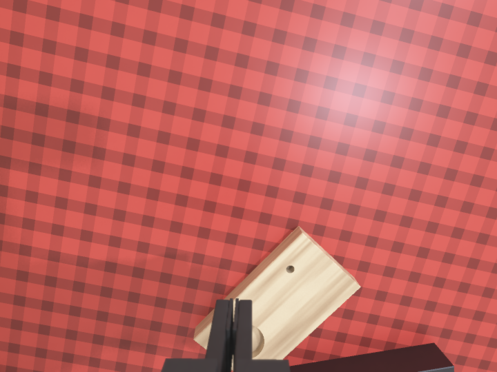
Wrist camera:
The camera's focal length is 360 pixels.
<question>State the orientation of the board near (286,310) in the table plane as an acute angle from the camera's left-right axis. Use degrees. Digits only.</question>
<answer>46</answer>
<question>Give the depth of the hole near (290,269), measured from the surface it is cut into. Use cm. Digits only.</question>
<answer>0.7</answer>
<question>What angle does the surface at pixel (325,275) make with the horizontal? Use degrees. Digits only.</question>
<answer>0</answer>
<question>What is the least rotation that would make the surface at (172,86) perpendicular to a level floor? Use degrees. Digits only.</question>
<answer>90</answer>
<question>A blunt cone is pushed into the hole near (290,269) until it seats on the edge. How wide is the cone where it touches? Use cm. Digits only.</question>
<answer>0.5</answer>
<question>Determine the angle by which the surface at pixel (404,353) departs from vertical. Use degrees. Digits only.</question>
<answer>0</answer>
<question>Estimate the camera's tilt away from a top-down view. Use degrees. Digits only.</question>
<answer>12</answer>
